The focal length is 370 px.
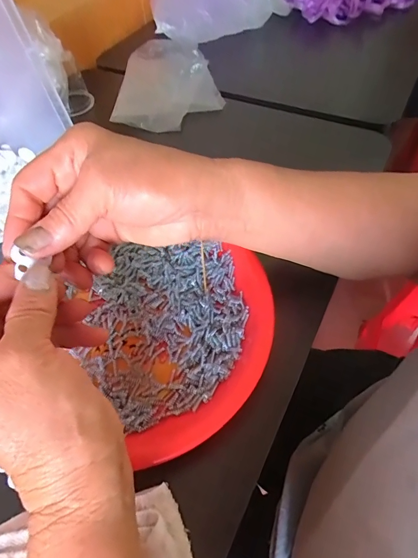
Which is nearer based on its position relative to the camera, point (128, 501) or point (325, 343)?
point (128, 501)

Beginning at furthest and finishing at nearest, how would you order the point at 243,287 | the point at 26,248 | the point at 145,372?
the point at 243,287, the point at 145,372, the point at 26,248

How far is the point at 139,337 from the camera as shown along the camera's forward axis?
294mm

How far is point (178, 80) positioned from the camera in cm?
53.8

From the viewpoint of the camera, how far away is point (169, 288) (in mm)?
319

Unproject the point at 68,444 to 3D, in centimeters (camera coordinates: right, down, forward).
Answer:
(-6.2, 7.3, 16.2)

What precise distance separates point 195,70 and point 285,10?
0.799ft

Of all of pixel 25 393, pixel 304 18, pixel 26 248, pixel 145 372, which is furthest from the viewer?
pixel 304 18

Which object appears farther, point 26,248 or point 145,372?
point 145,372

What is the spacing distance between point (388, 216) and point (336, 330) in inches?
37.29

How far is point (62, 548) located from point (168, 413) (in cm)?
11.4

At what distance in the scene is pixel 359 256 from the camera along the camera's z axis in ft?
0.965

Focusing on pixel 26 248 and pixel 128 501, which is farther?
pixel 26 248

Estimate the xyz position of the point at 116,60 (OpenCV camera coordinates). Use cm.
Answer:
(-15.9, -37.2, 62.4)

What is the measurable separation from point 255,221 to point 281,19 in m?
0.581

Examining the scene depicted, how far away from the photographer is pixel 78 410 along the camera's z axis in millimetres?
168

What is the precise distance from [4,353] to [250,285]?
0.192 meters

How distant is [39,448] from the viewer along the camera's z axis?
15.8 cm

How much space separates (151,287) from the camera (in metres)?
0.318

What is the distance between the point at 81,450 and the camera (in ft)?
0.535

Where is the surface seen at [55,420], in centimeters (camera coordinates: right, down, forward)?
(-6.8, 6.3, 16.3)

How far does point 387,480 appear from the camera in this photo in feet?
0.743
